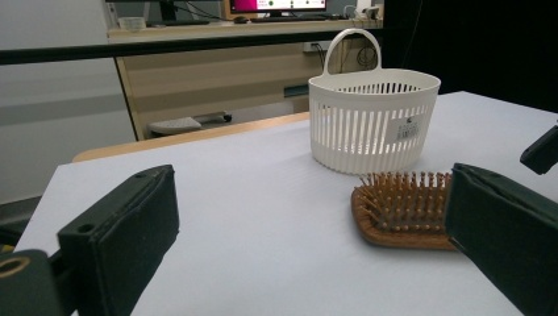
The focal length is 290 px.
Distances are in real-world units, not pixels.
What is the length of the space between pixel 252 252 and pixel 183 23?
1.564 metres

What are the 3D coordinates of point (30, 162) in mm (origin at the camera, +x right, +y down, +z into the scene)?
(-1085, 19, 1235)

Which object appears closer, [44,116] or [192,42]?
[192,42]

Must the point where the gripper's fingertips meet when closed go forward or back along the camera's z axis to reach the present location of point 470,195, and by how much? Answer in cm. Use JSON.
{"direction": "back", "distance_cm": 3.6}

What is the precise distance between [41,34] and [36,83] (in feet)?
0.628

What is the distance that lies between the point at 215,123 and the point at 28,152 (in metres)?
1.197

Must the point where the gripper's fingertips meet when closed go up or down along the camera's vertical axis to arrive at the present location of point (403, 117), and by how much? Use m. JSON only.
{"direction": "up", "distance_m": 0.051}

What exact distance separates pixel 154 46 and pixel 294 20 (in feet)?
3.215

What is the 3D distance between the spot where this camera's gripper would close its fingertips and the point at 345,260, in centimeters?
14.3

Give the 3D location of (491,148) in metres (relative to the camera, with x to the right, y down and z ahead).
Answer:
(0.300, -0.014, 0.401)

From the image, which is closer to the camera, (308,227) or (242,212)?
(308,227)

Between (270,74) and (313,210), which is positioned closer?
(313,210)

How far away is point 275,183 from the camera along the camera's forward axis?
0.332 metres

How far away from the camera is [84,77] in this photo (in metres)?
1.192

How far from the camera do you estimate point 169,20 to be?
1.676 m

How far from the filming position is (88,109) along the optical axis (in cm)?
124.2

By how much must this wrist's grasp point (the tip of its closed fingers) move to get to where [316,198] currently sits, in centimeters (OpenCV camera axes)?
(3.0, 3.5, 19.1)

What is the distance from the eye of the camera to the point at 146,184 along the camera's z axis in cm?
7.5

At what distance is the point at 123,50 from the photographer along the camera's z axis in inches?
37.81

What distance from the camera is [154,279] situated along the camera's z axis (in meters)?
0.214

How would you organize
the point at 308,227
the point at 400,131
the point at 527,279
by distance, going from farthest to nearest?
1. the point at 400,131
2. the point at 308,227
3. the point at 527,279

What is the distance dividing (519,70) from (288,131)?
4.325ft

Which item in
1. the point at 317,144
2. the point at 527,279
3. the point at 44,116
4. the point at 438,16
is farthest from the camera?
the point at 438,16

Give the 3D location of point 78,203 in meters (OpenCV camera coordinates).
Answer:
(-0.217, 0.049, 0.306)

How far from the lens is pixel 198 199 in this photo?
307 mm

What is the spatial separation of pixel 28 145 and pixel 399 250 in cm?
152.4

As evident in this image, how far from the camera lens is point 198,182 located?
0.338 meters
